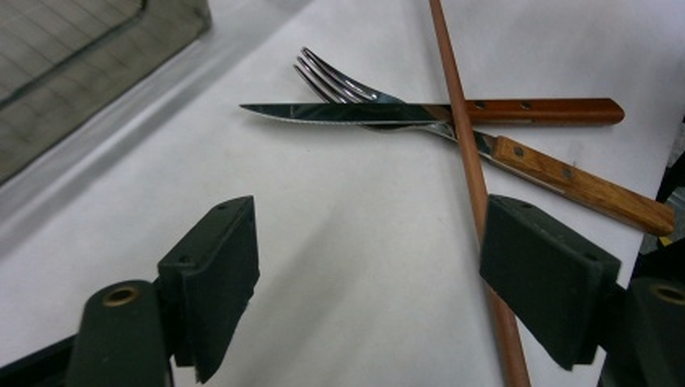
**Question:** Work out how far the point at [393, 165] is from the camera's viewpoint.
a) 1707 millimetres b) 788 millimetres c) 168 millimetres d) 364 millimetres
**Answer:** c)

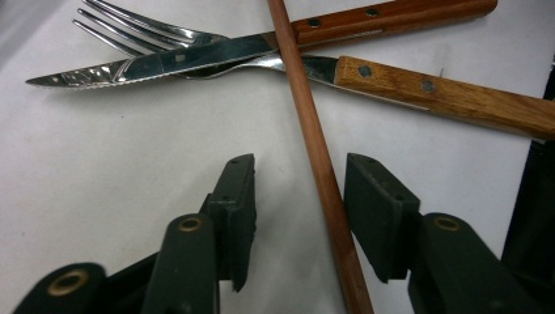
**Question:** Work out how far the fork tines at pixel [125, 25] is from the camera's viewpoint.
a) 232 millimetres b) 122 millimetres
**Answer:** b)

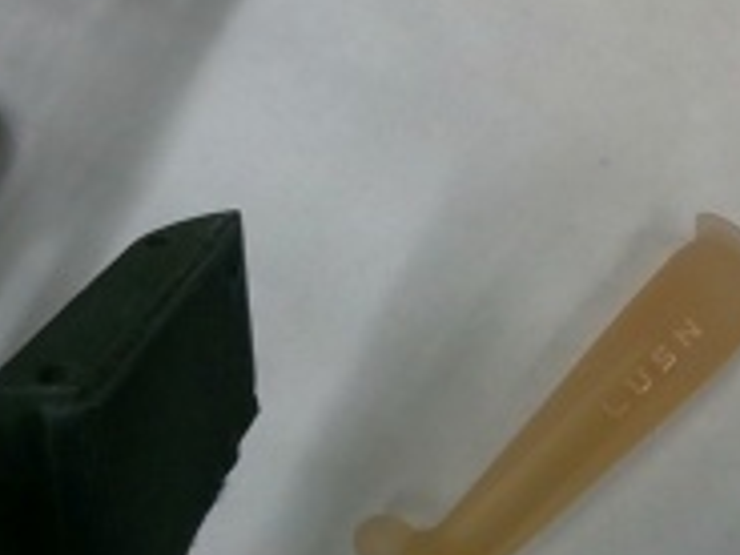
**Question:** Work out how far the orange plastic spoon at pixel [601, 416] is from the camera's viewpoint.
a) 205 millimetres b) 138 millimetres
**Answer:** b)

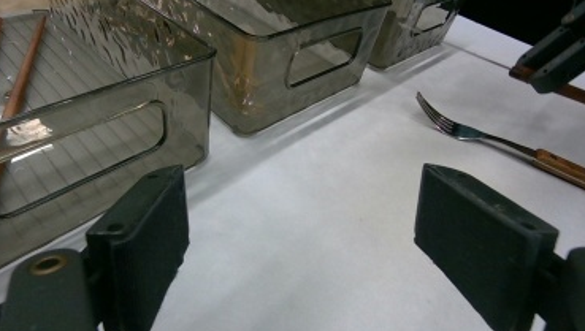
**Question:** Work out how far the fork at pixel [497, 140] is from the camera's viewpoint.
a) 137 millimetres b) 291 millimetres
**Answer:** b)

